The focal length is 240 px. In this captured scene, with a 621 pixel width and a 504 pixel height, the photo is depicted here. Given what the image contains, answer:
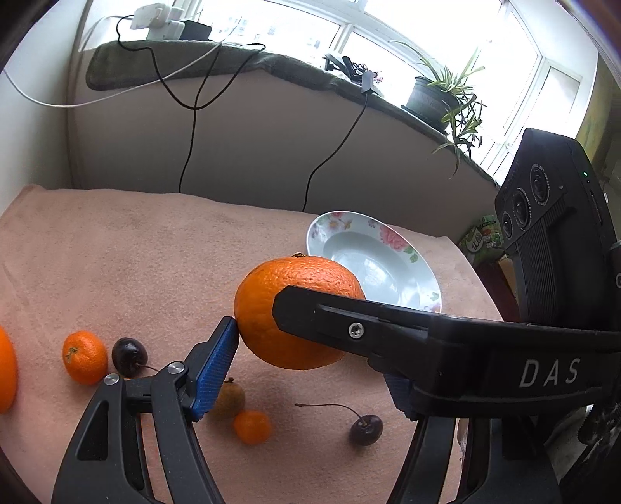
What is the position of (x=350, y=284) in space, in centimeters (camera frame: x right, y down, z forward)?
(2.3, 1.4, 12.2)

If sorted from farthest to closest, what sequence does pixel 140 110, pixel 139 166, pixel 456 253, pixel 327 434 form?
pixel 456 253 → pixel 139 166 → pixel 140 110 → pixel 327 434

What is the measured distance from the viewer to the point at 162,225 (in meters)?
0.216

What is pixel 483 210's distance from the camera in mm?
688

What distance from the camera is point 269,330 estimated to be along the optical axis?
0.326ft

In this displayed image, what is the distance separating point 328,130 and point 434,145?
273 mm

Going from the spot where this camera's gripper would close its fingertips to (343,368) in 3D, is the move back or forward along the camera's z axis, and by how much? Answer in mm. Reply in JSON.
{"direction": "forward", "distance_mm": 58}

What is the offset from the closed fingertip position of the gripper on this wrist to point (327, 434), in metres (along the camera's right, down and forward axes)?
(0.016, 0.096, 0.010)

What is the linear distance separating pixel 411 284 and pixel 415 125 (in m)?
0.353

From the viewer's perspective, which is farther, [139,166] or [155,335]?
[139,166]

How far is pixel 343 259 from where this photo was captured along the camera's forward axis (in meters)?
0.281

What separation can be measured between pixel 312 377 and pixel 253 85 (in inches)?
15.40

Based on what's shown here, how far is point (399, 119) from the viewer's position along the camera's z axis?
0.394 meters

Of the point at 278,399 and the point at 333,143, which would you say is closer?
the point at 278,399

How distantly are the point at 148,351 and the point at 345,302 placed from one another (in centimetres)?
15.0

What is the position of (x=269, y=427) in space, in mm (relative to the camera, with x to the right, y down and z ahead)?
(-23, 107, 119)

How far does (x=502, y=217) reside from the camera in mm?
114

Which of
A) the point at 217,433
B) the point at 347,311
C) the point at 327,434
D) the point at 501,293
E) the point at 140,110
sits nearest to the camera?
the point at 347,311

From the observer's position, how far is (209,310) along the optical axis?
18.1 cm

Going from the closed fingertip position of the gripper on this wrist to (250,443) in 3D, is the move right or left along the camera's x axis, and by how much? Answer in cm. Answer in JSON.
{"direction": "left", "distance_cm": 3.5}

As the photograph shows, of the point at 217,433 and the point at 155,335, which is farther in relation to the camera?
the point at 155,335

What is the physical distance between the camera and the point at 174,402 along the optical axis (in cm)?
5.4

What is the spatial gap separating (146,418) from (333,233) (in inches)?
10.42

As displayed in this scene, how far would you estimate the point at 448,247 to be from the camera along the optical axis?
449mm

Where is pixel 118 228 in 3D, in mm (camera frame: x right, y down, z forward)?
(-197, -30, 191)

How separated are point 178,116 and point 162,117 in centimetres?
2.8

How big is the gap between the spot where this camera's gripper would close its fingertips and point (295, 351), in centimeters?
3.2
